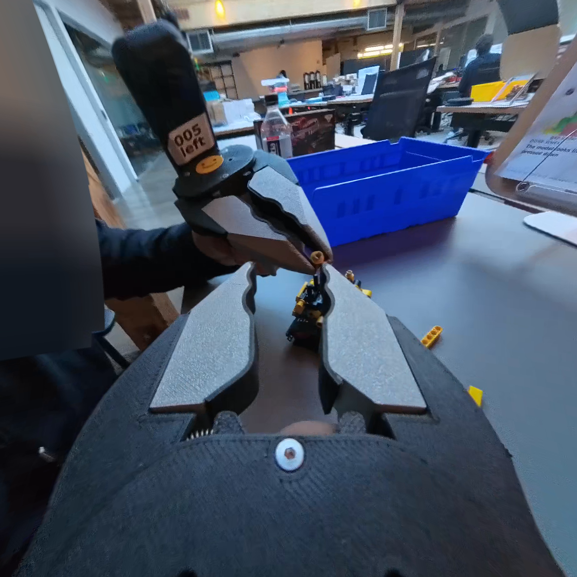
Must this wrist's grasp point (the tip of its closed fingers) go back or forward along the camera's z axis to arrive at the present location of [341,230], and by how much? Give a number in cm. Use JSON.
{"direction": "forward", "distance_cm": 22.7}

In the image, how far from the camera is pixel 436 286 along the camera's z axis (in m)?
0.297

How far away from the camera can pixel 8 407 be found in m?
0.210

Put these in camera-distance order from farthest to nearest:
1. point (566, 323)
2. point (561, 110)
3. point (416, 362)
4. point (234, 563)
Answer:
point (561, 110)
point (566, 323)
point (416, 362)
point (234, 563)

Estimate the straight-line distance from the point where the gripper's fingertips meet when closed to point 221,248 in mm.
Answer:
93

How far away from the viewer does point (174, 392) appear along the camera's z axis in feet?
0.216

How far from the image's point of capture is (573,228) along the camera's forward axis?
0.349 meters

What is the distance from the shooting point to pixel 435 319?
259 millimetres

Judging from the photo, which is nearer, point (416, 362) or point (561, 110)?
point (416, 362)

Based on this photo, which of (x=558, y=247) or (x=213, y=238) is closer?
(x=213, y=238)

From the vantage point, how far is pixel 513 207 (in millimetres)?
431

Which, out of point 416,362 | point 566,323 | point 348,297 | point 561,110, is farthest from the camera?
point 561,110

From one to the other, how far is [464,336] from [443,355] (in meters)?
0.036

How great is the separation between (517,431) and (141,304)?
1178 millimetres

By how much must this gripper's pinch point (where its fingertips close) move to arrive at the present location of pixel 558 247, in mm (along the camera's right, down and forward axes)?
(366, -41, 175)

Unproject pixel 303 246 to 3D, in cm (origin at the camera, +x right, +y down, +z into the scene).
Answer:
(0.9, -2.6, 15.0)

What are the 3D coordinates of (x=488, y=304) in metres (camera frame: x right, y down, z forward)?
(0.219, 0.017, 0.266)

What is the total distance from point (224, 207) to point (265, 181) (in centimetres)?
3.7

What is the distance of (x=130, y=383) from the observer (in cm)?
6.8

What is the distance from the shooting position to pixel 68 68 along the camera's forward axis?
10.931ft

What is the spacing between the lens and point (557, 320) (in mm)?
240

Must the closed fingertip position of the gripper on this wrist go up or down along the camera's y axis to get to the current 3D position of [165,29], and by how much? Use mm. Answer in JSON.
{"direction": "up", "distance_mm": 140}

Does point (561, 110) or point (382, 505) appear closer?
point (382, 505)

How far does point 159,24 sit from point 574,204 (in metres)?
0.423

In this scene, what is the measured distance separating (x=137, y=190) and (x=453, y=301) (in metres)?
5.112

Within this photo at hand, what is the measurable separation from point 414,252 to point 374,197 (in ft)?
0.332

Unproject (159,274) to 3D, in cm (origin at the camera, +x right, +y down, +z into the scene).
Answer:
(-18.3, -2.0, 34.3)
